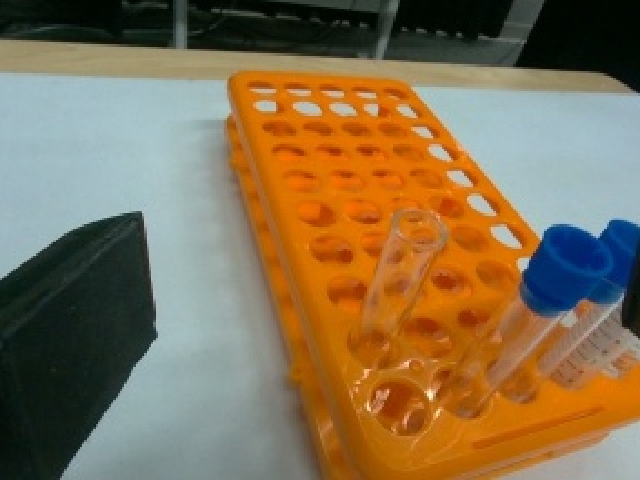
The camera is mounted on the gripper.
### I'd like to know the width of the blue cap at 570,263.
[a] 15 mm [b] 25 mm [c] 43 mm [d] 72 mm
[a]

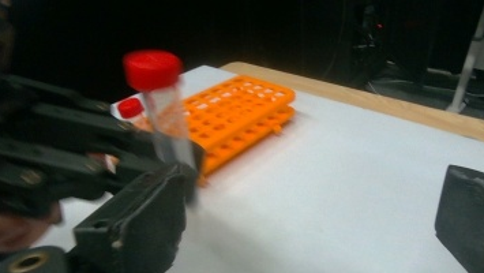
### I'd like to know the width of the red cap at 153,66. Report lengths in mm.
21 mm

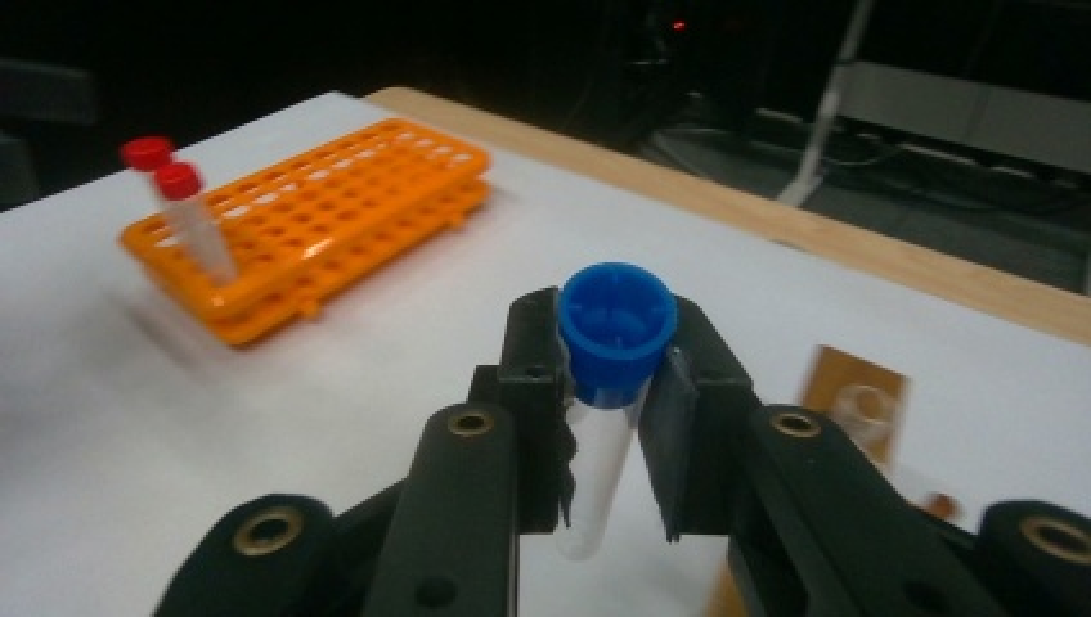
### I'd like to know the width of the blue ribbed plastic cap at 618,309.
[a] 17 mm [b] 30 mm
[a]

